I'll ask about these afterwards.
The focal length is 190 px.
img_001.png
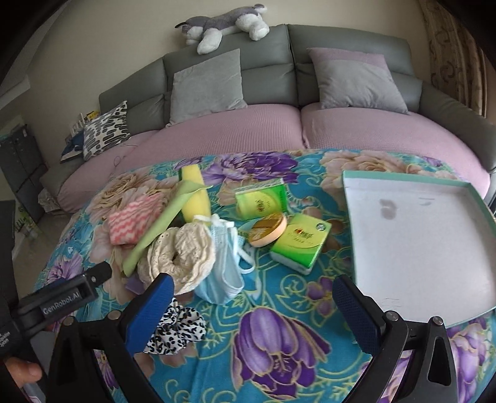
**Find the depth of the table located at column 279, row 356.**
14.0 cm

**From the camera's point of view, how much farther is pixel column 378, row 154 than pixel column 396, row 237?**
14.1 cm

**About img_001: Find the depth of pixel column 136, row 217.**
27.6 cm

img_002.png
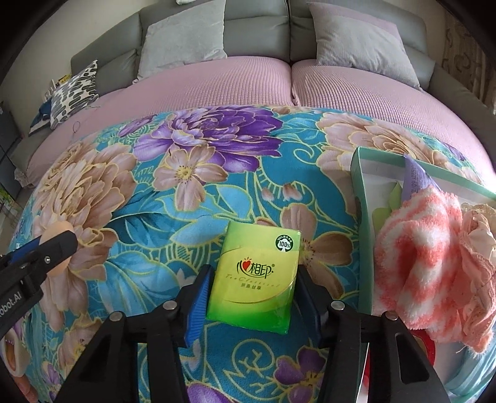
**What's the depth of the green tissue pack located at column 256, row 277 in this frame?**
10.1 cm

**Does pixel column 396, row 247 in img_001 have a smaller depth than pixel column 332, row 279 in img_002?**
no

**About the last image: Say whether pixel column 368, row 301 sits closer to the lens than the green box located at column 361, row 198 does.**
yes

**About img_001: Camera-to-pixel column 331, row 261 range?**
19.7 cm

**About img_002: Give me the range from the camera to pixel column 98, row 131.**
30.9 cm

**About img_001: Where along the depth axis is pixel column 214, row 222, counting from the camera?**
19.1 cm

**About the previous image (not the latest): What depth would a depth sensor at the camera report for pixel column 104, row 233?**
30.3 cm

